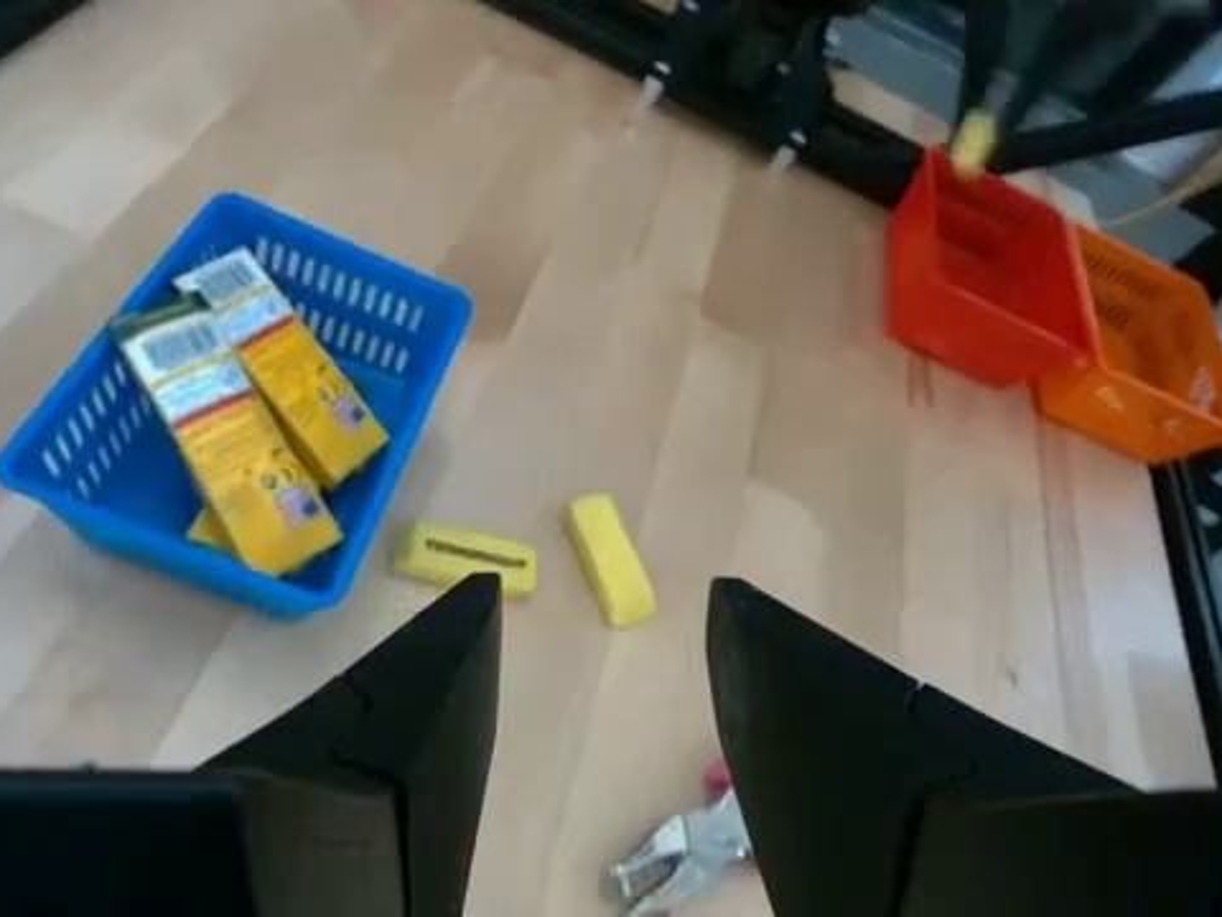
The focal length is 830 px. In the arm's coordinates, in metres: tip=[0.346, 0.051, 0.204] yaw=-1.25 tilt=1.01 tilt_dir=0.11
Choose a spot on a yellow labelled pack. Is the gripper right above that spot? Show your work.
Yellow labelled pack: pixel (258, 492)
Where the gripper would land: (348, 881)
Offset right in the image ≈ -0.054 m
Offset up in the image ≈ 0.115 m
Image right, in the arm's axes = (cos(yaw), sin(yaw)) = (cos(-1.25), sin(-1.25)) = (0.315, -0.949)
Image up, in the arm's axes = (-sin(yaw), cos(yaw)) = (0.949, 0.315)
Move = offset right * image right + offset up * image up = -0.054 * (0.315, -0.949) + 0.115 * (0.949, 0.315) = (0.092, 0.087) m
Goal = tip + move = (0.346, 0.051) + (0.092, 0.087) = (0.438, 0.138) m
Distance to move = sqrt(0.092^2 + 0.087^2) = 0.127 m
Lined up (within 0.02 m)? 0.127 >= 0.02, so no
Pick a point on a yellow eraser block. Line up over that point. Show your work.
Yellow eraser block: pixel (609, 559)
Where the gripper would land: (348, 881)
Offset right in the image ≈ 0.093 m
Offset up in the image ≈ 0.129 m
Image right, in the arm's axes = (cos(yaw), sin(yaw)) = (cos(-1.25), sin(-1.25)) = (0.315, -0.949)
Image up, in the arm's axes = (-sin(yaw), cos(yaw)) = (0.949, 0.315)
Move = offset right * image right + offset up * image up = 0.093 * (0.315, -0.949) + 0.129 * (0.949, 0.315) = (0.152, -0.048) m
Goal = tip + move = (0.346, 0.051) + (0.152, -0.048) = (0.498, 0.003) m
Distance to move = sqrt(0.152^2 + (-0.048)^2) = 0.159 m
Lined up before the move (within 0.02 m)? 0.159 >= 0.02, so no
